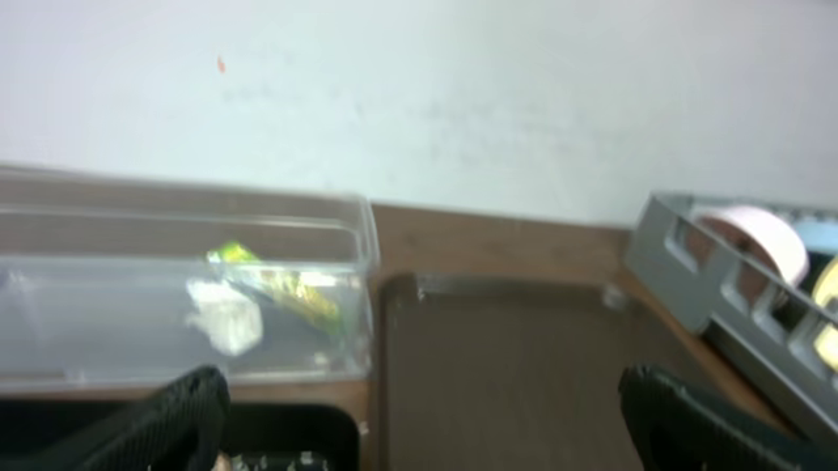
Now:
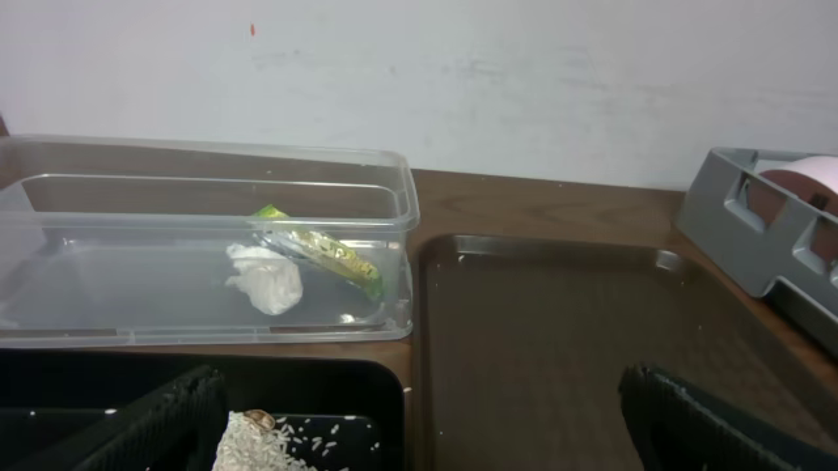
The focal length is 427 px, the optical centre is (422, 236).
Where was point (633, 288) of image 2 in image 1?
[582, 325]
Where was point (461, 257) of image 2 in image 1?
[421, 295]
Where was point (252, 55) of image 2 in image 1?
[218, 89]
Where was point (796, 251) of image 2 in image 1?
[726, 292]
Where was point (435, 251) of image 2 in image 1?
[395, 289]
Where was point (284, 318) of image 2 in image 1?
[244, 359]
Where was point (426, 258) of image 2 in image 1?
[386, 295]
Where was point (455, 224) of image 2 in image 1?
[416, 260]
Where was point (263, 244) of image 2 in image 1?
[225, 282]
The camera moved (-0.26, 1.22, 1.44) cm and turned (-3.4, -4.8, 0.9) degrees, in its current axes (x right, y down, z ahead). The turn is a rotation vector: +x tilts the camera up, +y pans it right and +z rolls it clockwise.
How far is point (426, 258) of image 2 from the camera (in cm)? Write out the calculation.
Same point in image 1: (386, 295)
Lens distortion: small
With the camera's turn undone = (386, 295) rotated by (3.4, 4.8, -0.9) degrees = (423, 269)
Shift in y = 269 - 258 = 11 px
Pixels from centre = 269 - 236 = 33 px
Depth = (focal length * move down - pixels from centre * move ahead) / shift = (427 * 1.22 - 33 * 1.44) / 11 = (520.94 - 47.52) / 11 = 473.42 / 11 = 43.0 cm
